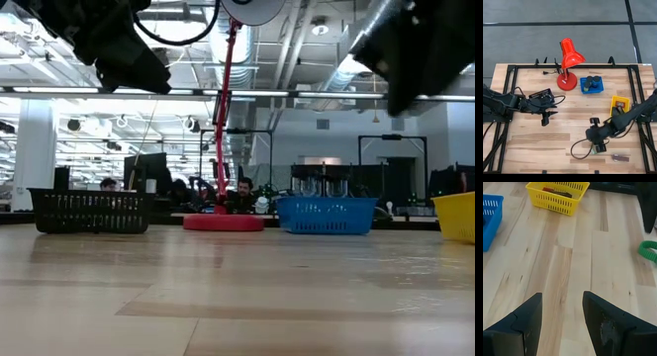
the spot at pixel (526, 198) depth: 477 millimetres.
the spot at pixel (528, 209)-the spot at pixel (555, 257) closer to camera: The spot at pixel (555, 257).
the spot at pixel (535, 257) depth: 342 millimetres.
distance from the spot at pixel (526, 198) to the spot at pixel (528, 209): 61 millimetres.
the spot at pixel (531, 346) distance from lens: 69 millimetres.
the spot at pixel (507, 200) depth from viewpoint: 459 millimetres.
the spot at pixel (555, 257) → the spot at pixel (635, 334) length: 303 millimetres.
